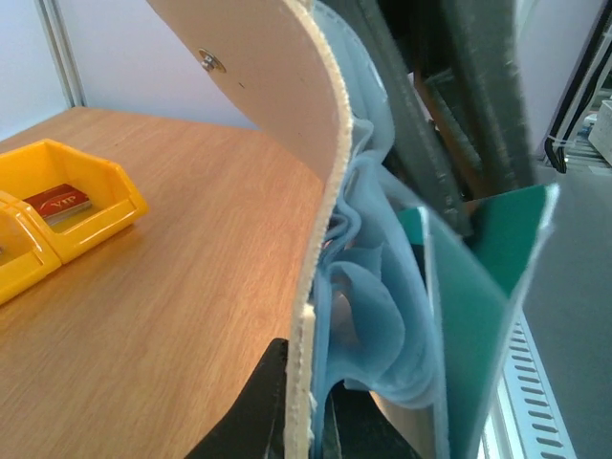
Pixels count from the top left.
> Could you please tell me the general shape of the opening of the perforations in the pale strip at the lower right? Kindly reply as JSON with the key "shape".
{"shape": "elongated slots"}
> Need to know how much deeper the spot at (127,21) is than the spot at (387,156). Reply in plain English.
The camera's distance to the spot at (127,21) is greater than its distance to the spot at (387,156) by 25.4 inches.
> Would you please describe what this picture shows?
A close-up view shows dark gripper parts by a crumpled light blue material between a curved beige sheet and a teal piece, with a brown wood-look surface and a yellow container behind them.
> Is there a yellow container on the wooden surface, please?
Yes, there is.
> At what distance from the camera does the spot at (285,240) appear? Reply in plain English.
The camera is separated from the spot at (285,240) by 19.0 inches.
